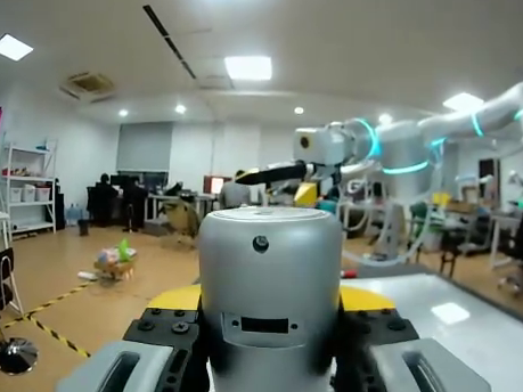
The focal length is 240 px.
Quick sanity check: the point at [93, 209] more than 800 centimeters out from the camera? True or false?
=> false
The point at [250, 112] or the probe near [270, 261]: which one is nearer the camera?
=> Closer: the probe near [270, 261]
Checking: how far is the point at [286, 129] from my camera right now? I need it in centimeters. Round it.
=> 481 centimeters or so.
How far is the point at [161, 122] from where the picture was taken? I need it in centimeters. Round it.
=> I'd say 494 centimeters.
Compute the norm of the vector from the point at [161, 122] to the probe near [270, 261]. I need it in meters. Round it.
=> About 5.63 meters apart.
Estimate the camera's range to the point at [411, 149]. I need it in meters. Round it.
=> Its depth is about 0.41 meters.
